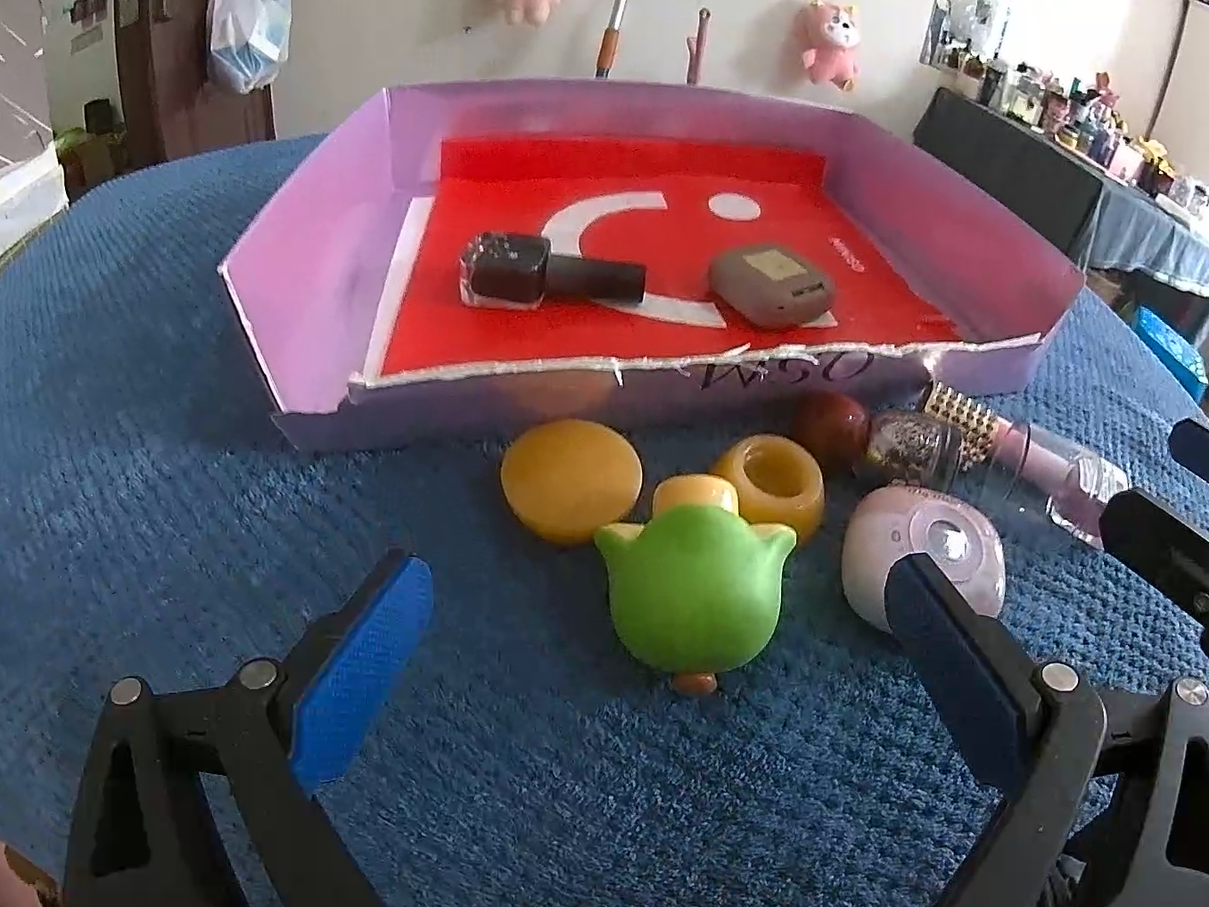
Which direction, right or left, would a robot push the dark nail-polish bottle at <546, 270> to get it to the gold studded cap at <966, 421>?
Right

Would a finger opening of 10 cm be too small for the brown rounded-square case at <773, 284>? Return a boolean.
False

in the photo, does the dark red ball at <831, 426> have to go down or up to get to the shallow purple cardboard tray at <305, 259>?
Up

